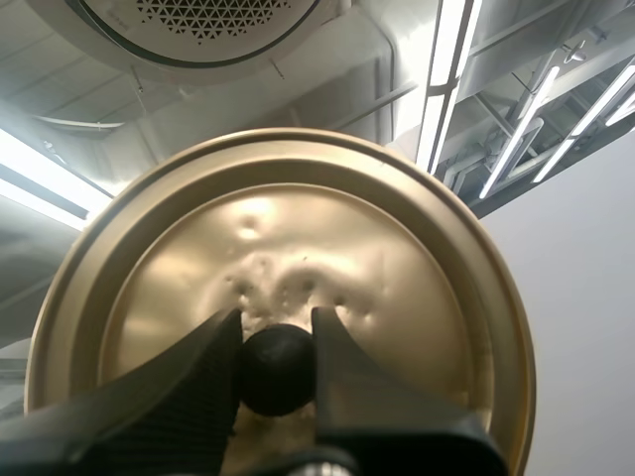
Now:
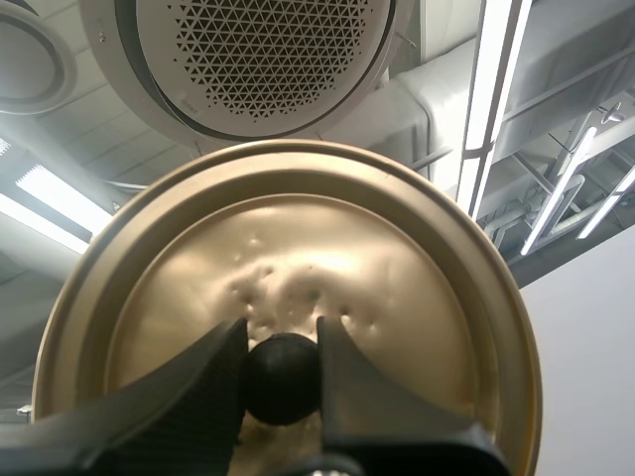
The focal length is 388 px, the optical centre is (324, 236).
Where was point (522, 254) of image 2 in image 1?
[480, 197]
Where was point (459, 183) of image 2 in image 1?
[423, 124]
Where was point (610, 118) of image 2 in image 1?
[573, 57]
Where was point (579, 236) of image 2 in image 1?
[534, 180]
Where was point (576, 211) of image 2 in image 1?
[533, 155]
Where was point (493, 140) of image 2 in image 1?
[458, 75]
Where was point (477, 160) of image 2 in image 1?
[441, 97]
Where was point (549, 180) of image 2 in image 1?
[509, 123]
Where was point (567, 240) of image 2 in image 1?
[522, 184]
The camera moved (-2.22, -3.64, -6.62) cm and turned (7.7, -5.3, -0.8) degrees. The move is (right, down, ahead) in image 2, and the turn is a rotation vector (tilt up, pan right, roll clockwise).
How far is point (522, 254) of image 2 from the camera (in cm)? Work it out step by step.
Match in image 1: (480, 197)
Lens distortion: small
Without the rotation = (480, 197) rotated by (-7.7, 5.3, 0.8) degrees = (523, 251)
Disparity in y = 251 - 254 = -3 px, too small to triangulate
Depth by eye ~ 545.7 cm
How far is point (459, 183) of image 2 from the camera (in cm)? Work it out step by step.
Match in image 1: (423, 124)
Lens distortion: small
Without the rotation = (423, 124) rotated by (-7.7, 5.3, 0.8) degrees = (460, 178)
Disparity in y = 178 - 183 = -5 px, too small to triangulate
Depth by eye ~ 270.7 cm
